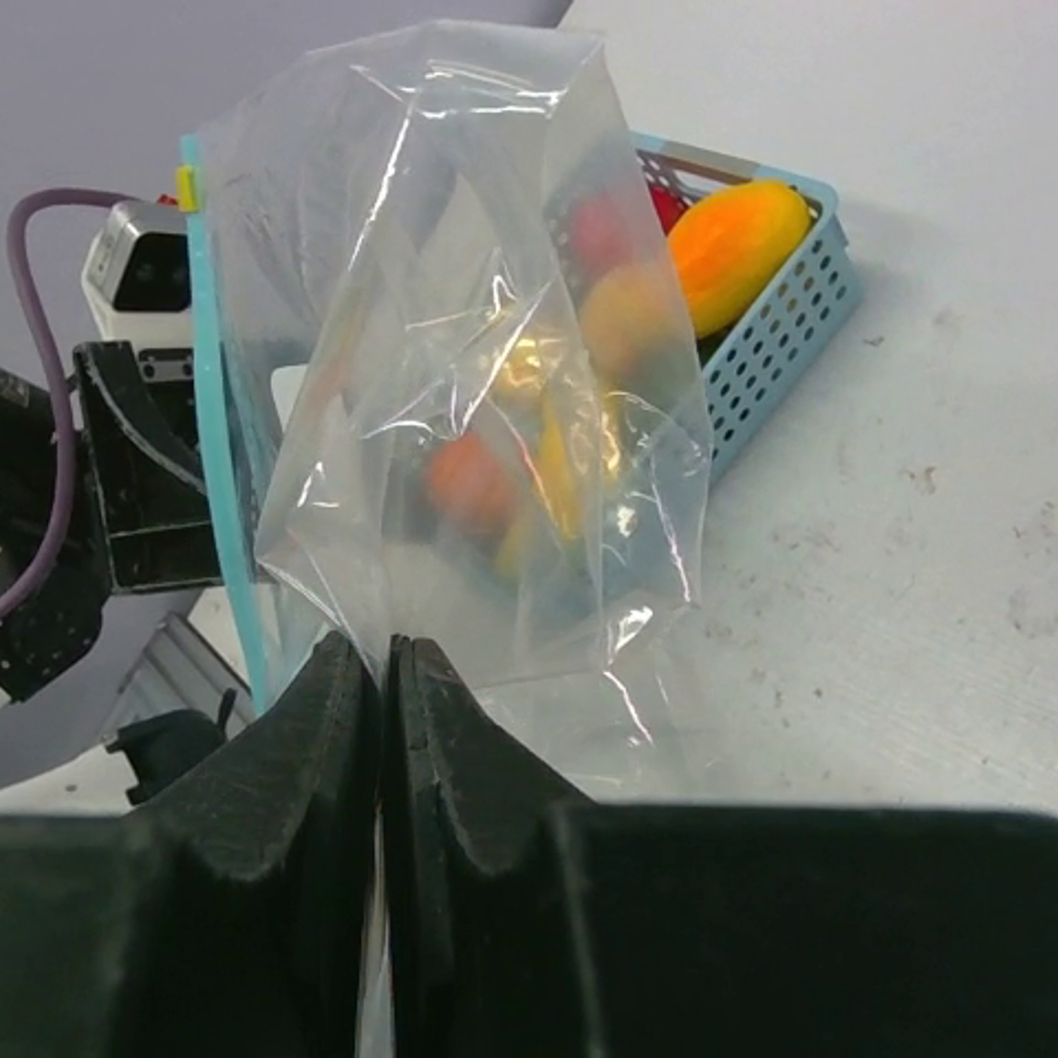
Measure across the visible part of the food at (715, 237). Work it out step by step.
Actual size ≈ 5.9 cm
Edge pixels: (687, 214), (768, 281)
Apparent size = √((768 - 687)² + (281 - 214)²) = 105 px
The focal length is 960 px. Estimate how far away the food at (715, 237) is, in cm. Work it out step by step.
Distance = focal length · actual size / apparent size = 960 · 5.9 / 105 = 53.9 cm
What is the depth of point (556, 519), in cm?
17.8
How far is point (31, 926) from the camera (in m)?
0.03
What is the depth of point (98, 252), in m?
0.41
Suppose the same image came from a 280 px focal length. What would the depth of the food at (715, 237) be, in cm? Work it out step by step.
Distance = focal length · actual size / apparent size = 280 · 5.9 / 105 = 15.7 cm
